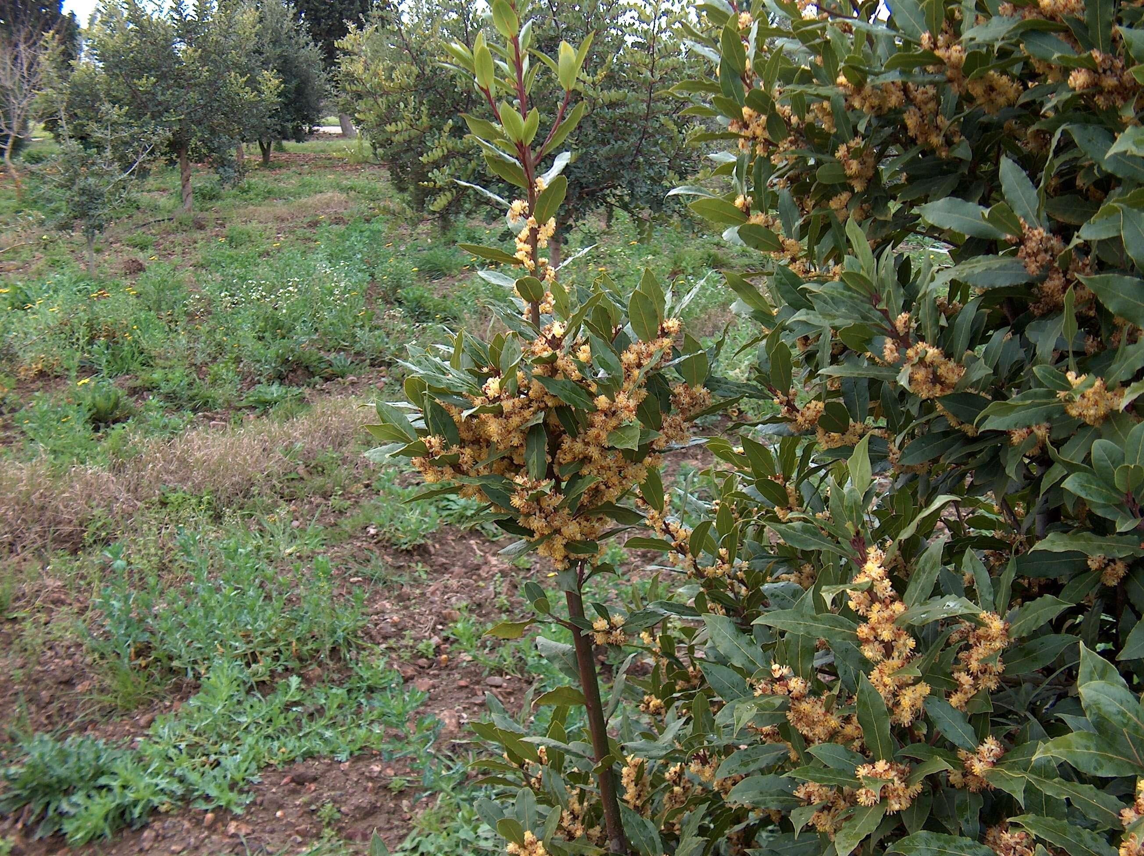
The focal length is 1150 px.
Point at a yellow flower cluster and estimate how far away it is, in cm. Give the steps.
Location: (561, 445)
Edge pixels: (428, 482), (700, 388)
Size in pixels = sqrt((700 - 428)^2 + (482 - 388)^2) = 288 px
True size ≈ 24.8 cm
Distance from the camera = focal length * true size / size in pixels = 1150 * 24.8 / 288 = 99.0 cm
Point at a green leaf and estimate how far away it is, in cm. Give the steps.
Location: (811, 625)
Edge pixels: (756, 618), (856, 632)
Size in pixels = sqrt((856 - 756)^2 + (632 - 618)^2) = 101 px
True size ≈ 7.7 cm
Distance from the camera = focal length * true size / size in pixels = 1150 * 7.7 / 101 = 87.7 cm
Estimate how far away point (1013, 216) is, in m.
0.874
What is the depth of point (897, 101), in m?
0.939
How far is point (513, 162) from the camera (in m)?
0.997
